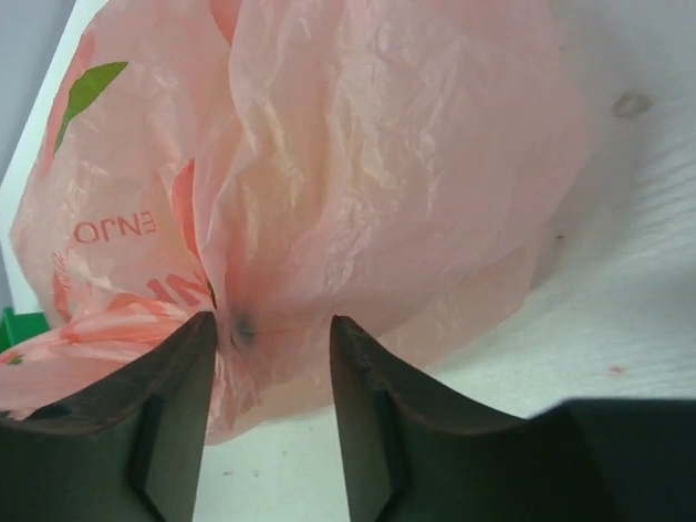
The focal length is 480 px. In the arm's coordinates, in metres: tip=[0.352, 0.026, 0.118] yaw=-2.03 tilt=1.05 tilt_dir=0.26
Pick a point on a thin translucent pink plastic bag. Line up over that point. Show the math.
Thin translucent pink plastic bag: pixel (312, 160)
Spot straight below the gripper: (271, 323)
Gap right in the picture ≈ 0.006 m
Gap up in the picture ≈ 0.050 m
Picture right, in the arm's axes = (cos(yaw), sin(yaw)) = (cos(-2.03), sin(-2.03)) = (-0.443, -0.896)
Picture up, in the arm's axes = (-sin(yaw), cos(yaw)) = (0.896, -0.443)
Move = gap right × picture right + gap up × picture up = 0.006 × (-0.443, -0.896) + 0.050 × (0.896, -0.443) = (0.042, -0.028) m
Target = tip + move = (0.352, 0.026) + (0.042, -0.028) = (0.394, -0.002) m
Distance to move = √(0.042² + (-0.028)²) = 0.050 m
Lined up already (within 0.02 m)? 0.050 ≥ 0.02, so no
